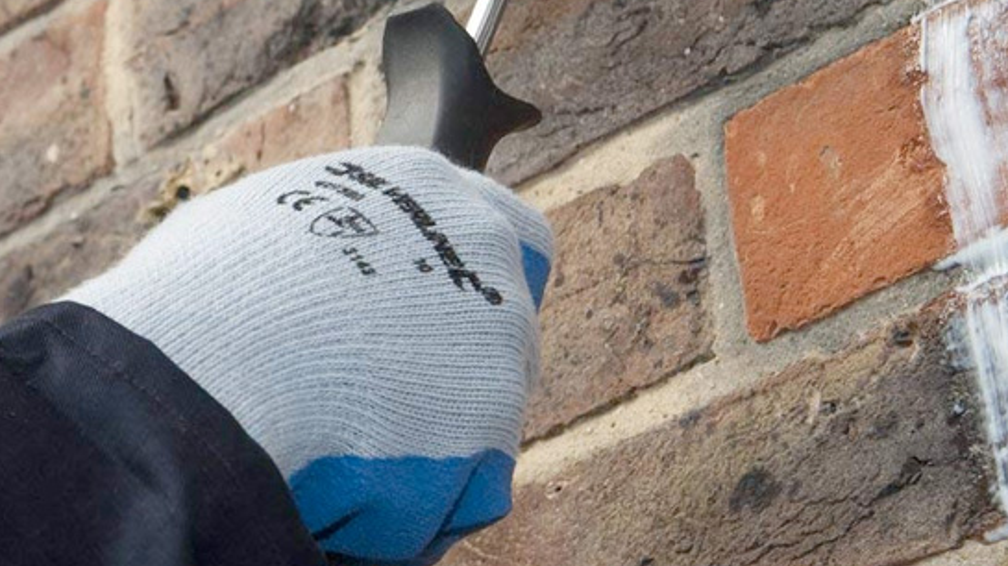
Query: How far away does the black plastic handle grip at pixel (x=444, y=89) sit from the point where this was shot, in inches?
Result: The camera is 38.0in from the black plastic handle grip at pixel (x=444, y=89).
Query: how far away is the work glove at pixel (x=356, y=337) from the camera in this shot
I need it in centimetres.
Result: Looks like 89.4cm.
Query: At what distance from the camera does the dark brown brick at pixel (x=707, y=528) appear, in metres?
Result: 0.986m.
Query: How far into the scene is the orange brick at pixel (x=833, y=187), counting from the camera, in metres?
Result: 0.993m.
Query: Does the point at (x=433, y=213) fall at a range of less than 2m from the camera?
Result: Yes.
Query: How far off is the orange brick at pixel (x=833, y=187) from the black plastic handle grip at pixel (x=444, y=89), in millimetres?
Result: Just about 125mm.
